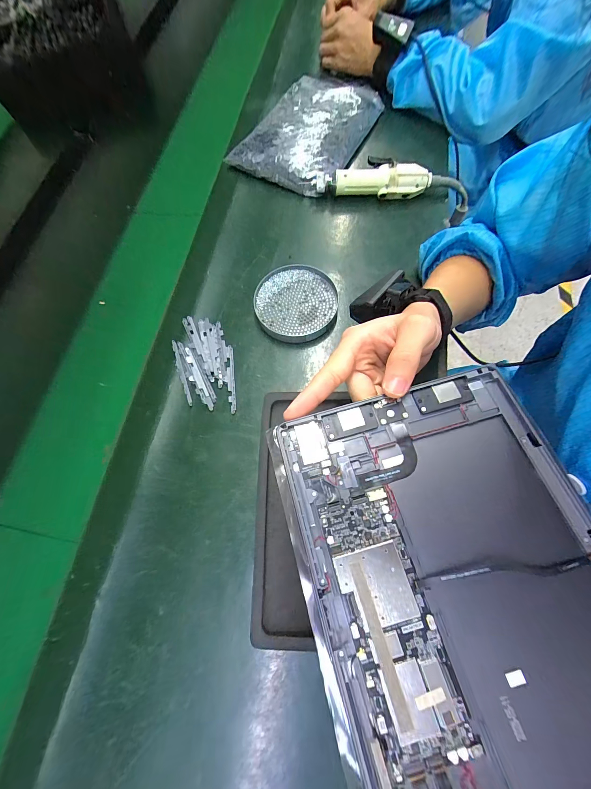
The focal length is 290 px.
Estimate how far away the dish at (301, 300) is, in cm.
40.8
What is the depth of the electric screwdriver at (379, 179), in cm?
46.9
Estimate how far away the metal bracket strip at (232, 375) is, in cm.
37.9
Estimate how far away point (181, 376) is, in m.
0.38
